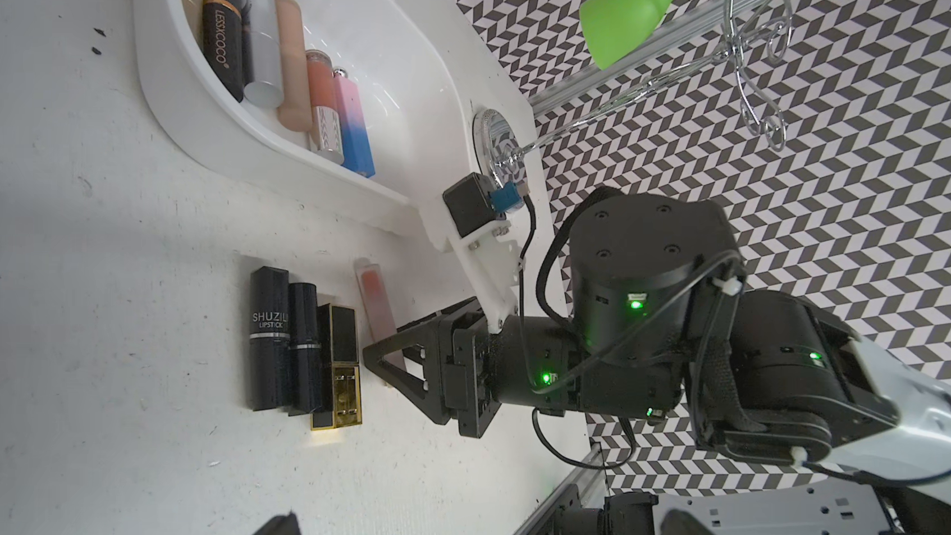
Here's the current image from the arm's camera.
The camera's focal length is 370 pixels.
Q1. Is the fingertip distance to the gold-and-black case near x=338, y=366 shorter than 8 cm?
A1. no

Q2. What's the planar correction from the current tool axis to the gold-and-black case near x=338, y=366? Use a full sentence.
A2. The sideways and vertical offset from the gripper's axis to the gold-and-black case near x=338, y=366 is 8.3 cm to the left and 5.8 cm down.

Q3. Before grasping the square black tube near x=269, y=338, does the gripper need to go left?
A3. yes

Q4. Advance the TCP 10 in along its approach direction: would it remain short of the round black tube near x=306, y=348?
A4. no

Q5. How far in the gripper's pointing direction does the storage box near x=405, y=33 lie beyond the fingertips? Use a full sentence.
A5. The approach-axis offset between the TCP and the storage box near x=405, y=33 is 33.0 cm.

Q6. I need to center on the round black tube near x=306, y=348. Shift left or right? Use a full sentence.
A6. From the hand's current position, the round black tube near x=306, y=348 is to the left.

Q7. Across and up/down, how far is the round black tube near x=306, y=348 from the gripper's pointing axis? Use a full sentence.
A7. The alignment correction needed for the round black tube near x=306, y=348 in the gripper's own frame is 9.8 cm to the left and 4.0 cm down.

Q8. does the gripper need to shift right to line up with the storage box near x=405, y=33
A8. no

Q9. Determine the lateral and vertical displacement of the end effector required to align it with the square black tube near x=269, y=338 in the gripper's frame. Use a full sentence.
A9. To center the square black tube near x=269, y=338 on the tool axis, the gripper moves 11.3 cm to the left and 2.7 cm down.

